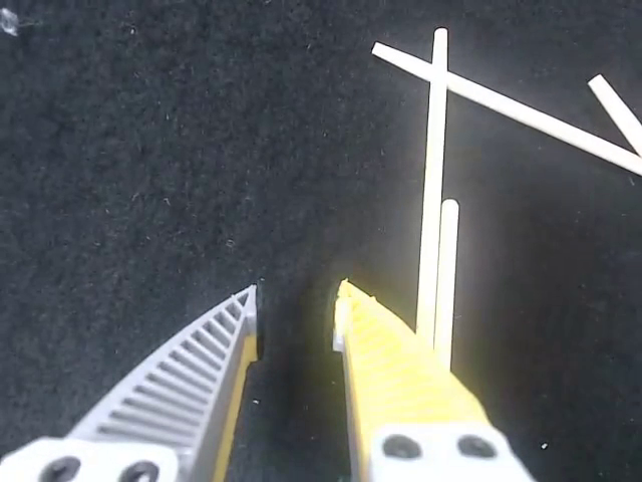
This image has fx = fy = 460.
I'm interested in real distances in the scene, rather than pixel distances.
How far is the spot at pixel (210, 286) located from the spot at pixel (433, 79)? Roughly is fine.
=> 0.11m
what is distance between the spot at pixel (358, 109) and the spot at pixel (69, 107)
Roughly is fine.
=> 0.10m
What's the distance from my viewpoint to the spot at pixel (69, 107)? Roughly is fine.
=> 0.16m
